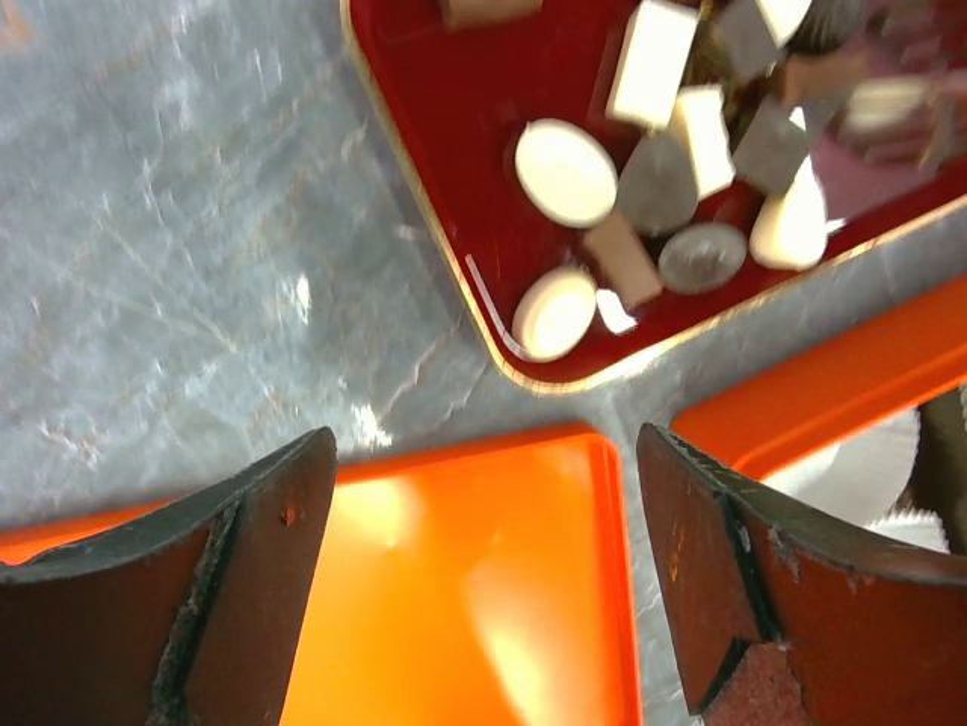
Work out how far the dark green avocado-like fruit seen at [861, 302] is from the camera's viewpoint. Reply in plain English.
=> I don't see any dark green avocado-like fruit in this image.
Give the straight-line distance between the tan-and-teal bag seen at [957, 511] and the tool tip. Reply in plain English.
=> I can't spot any tan-and-teal bag.
